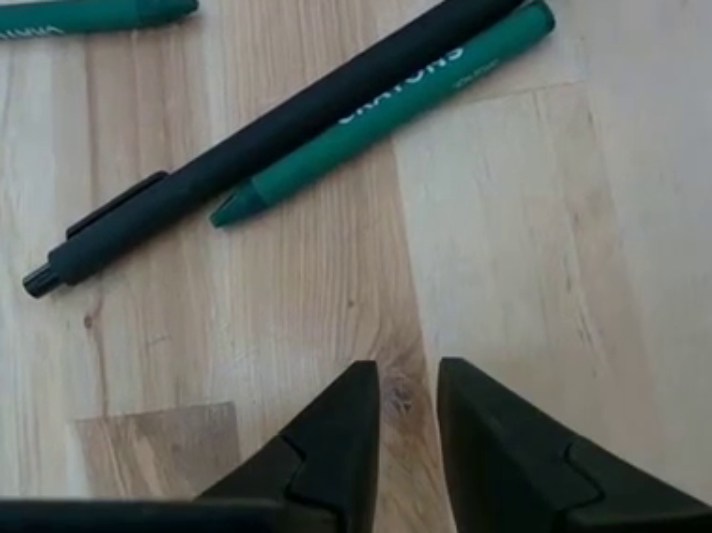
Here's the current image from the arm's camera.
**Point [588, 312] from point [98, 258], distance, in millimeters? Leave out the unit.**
111

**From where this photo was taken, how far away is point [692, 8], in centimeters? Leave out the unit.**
13.4

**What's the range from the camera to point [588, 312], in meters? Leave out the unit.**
0.125

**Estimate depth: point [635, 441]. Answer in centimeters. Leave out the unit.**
11.9

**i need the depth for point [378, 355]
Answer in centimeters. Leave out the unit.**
13.2

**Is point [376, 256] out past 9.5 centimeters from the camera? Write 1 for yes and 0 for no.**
1

